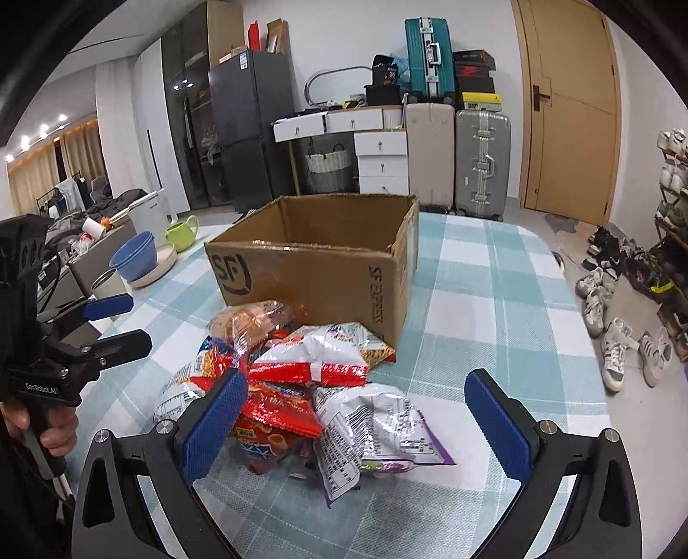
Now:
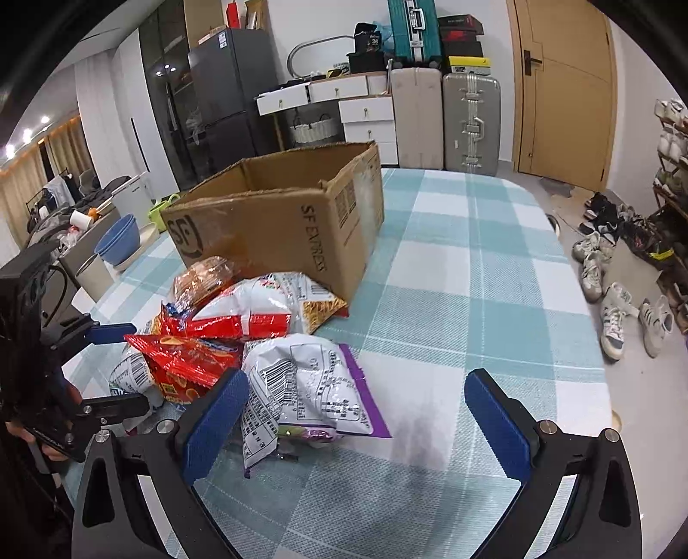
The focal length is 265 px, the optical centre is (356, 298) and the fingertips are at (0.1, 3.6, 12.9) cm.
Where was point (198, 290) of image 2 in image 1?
[256, 332]
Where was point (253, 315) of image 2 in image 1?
[327, 365]
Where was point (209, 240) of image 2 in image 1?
[260, 281]
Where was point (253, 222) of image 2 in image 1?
[315, 272]
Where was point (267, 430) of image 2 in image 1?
[353, 466]
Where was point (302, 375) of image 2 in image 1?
[378, 418]
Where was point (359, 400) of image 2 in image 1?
[429, 437]
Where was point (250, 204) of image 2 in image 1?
[315, 257]
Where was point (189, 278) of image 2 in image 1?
[247, 320]
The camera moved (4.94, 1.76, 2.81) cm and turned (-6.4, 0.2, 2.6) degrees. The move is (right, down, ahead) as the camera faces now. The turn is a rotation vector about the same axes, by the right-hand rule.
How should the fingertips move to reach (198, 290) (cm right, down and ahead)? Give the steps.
Match in image 1: (256, 332)
Lens distortion: too large to triangulate
Estimated depth ≈ 20.4 cm
Right of the camera ≈ -13.9 cm
Down from the camera ≈ -0.8 cm
From the fingertips = (right, down, depth) − fingertips = (-13.9, -0.8, 20.4) − (0.1, 3.6, 12.9) = (-14.0, -4.4, 7.5) cm
Is that point where the fingertips would close? no
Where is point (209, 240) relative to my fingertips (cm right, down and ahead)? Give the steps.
Match in image 1: (260, 281)
Lens distortion: too large to triangulate
Estimated depth ≈ 25.2 cm
Right of the camera ≈ -16.0 cm
Down from the camera ≈ -6.3 cm
From the fingertips = (right, down, depth) − fingertips = (-16.0, -6.3, 25.2) − (0.1, 3.6, 12.9) = (-16.1, -9.9, 12.3) cm
Is that point where the fingertips would close? no
